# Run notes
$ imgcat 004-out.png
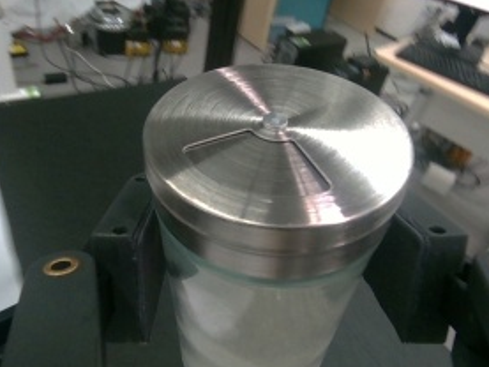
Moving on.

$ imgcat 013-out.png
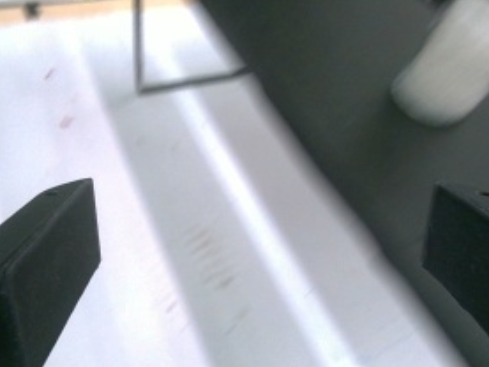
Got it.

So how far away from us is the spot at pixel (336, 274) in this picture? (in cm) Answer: approx. 38.8 cm
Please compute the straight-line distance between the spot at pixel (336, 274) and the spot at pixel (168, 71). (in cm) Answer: approx. 34.3 cm
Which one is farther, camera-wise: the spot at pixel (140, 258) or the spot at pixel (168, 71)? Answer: the spot at pixel (168, 71)
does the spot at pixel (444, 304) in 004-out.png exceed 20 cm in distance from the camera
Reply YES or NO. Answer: NO
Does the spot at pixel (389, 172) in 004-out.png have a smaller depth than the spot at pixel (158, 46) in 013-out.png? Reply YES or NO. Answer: YES
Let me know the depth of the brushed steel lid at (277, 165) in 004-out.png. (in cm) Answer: approx. 7.4 cm
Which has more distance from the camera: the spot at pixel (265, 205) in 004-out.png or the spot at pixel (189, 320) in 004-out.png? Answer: the spot at pixel (189, 320) in 004-out.png
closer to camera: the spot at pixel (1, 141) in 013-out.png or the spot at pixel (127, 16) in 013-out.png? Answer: the spot at pixel (1, 141) in 013-out.png
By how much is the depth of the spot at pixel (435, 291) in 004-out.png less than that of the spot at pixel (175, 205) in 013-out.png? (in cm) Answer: 31.5 cm
